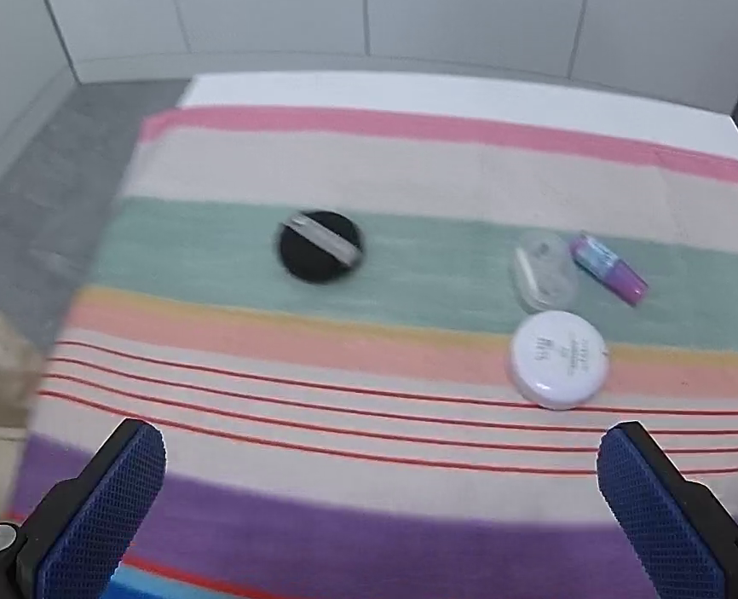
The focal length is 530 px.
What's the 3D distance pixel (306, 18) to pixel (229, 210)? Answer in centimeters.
91.1 centimeters

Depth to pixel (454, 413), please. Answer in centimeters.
27.3 centimeters

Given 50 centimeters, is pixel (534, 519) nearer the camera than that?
yes

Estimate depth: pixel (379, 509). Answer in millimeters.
246 millimeters

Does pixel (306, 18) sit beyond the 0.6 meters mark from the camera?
yes

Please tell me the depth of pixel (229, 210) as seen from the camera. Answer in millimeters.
358 millimeters

